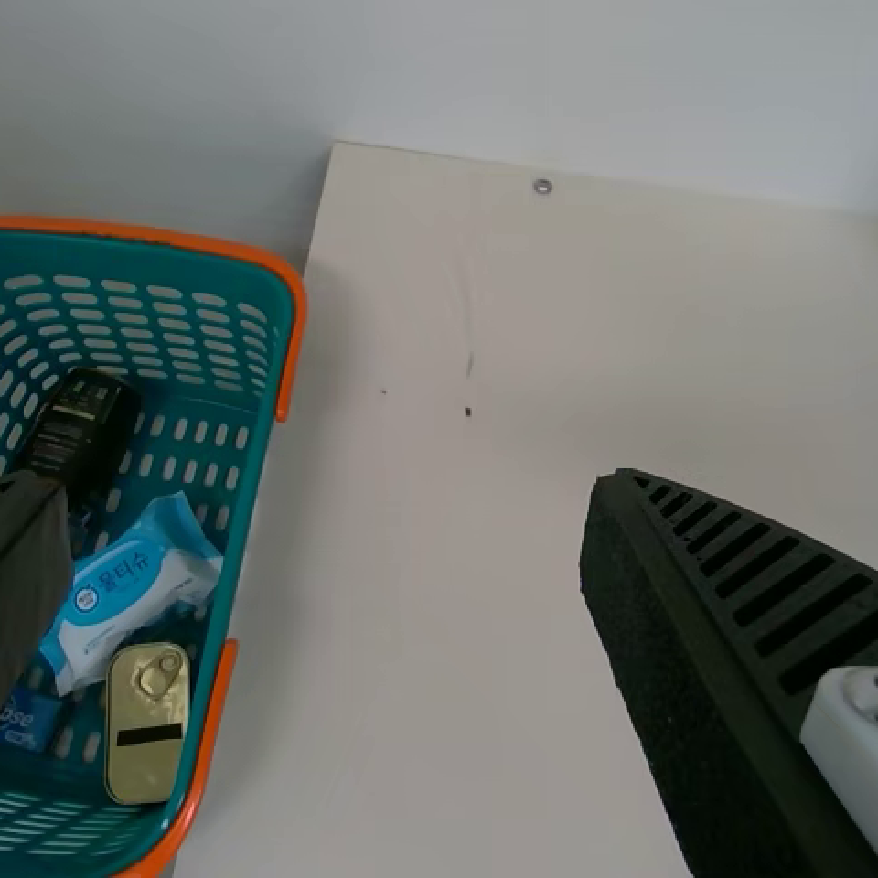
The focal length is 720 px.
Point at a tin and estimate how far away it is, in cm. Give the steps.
Pixel: (147, 716)
Edge pixels: (147, 644), (147, 803)
Size in pixels = 803 − 644 = 159 px
Actual size ≈ 10.0 cm
Depth = focal length × actual size ÷ size in pixels = 720 × 10.0 ÷ 159 = 45.3 cm
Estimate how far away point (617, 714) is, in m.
0.404
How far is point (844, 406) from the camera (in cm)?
49.1
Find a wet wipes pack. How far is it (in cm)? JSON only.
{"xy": [128, 586], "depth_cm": 50.6}
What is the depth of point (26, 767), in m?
0.498
